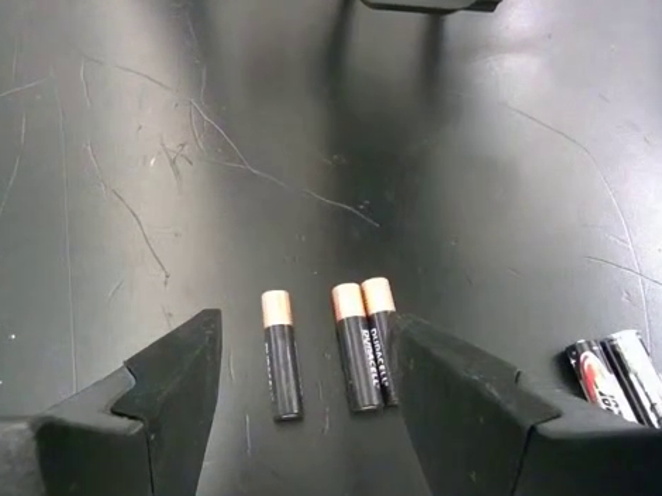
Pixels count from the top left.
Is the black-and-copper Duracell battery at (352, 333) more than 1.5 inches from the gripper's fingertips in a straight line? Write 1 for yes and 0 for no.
1
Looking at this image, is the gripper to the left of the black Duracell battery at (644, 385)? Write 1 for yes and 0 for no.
1
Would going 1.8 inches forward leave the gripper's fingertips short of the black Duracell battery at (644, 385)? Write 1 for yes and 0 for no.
0
